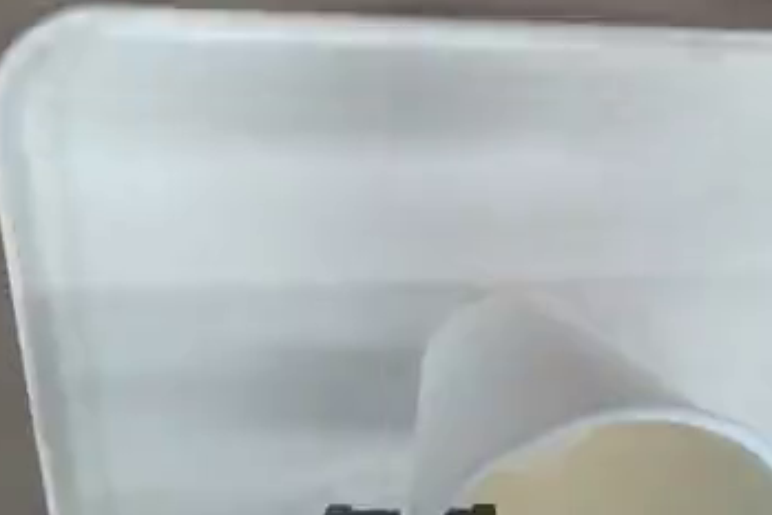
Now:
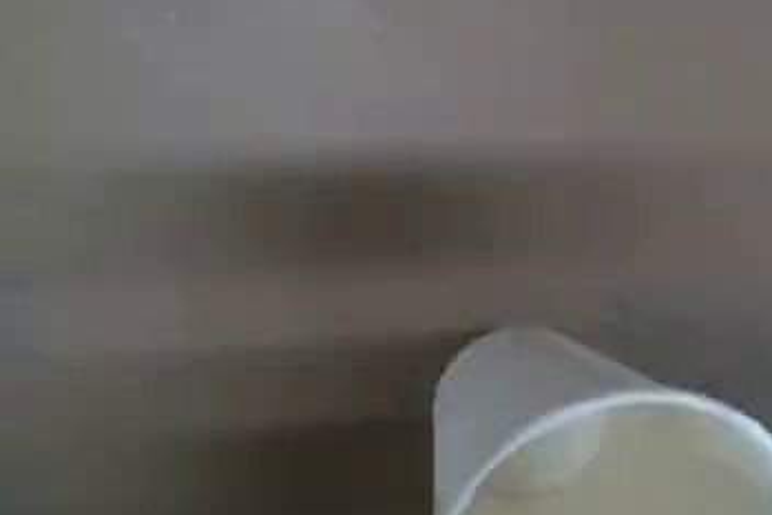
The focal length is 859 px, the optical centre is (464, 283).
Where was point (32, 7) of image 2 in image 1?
out of view
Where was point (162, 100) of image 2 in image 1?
out of view
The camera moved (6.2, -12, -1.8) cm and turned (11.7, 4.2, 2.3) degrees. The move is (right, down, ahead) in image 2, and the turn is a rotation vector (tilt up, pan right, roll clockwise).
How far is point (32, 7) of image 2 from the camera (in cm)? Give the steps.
Same point in image 1: out of view, so can't triangulate
Depth by eye ≈ 22.0 cm
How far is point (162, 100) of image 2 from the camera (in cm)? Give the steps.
Same point in image 1: out of view, so can't triangulate
Depth by eye ≈ 22.9 cm
